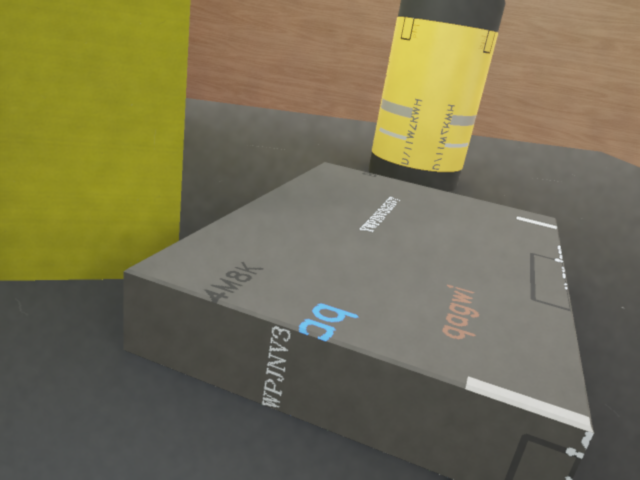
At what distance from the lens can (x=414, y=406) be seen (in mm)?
124

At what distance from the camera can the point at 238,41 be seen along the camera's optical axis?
2.887 meters

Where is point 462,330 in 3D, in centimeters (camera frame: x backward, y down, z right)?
(-14.0, 2.4, 3.8)

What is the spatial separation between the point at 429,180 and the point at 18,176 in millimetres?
259

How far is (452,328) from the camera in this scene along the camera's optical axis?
0.140m

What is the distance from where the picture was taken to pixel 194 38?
9.800 ft

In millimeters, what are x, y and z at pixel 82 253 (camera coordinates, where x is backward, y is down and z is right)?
(-184, 5, -84)

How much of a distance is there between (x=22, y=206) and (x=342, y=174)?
5.76 inches

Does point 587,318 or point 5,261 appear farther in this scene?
point 587,318

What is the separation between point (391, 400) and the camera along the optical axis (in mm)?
126

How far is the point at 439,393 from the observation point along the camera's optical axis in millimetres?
121

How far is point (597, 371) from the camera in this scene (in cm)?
18.3

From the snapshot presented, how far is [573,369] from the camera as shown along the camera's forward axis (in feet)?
0.428

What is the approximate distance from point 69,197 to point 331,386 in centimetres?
11.0

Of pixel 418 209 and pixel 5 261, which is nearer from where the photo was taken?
pixel 5 261

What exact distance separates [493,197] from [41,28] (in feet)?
0.998

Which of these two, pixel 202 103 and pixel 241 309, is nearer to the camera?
pixel 241 309
